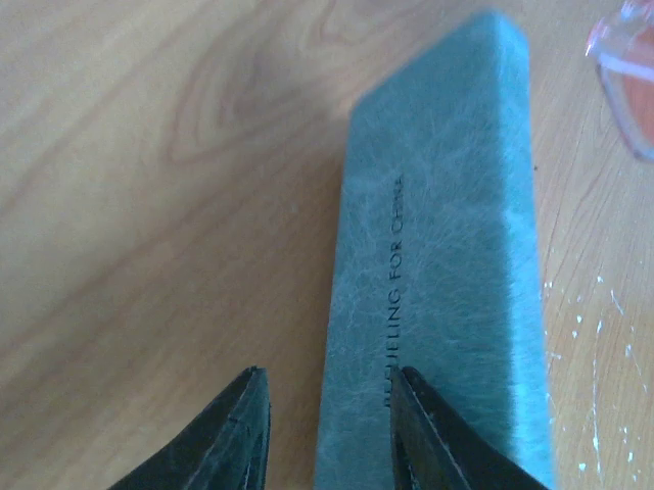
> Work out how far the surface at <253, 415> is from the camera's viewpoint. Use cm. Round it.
The depth is 8cm.
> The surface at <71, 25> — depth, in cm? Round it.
About 13cm from the camera.
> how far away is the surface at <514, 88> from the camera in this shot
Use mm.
Around 105mm.
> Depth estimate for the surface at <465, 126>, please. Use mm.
It's 107mm away.
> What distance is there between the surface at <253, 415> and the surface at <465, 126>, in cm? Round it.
9cm
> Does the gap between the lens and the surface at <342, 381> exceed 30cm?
no
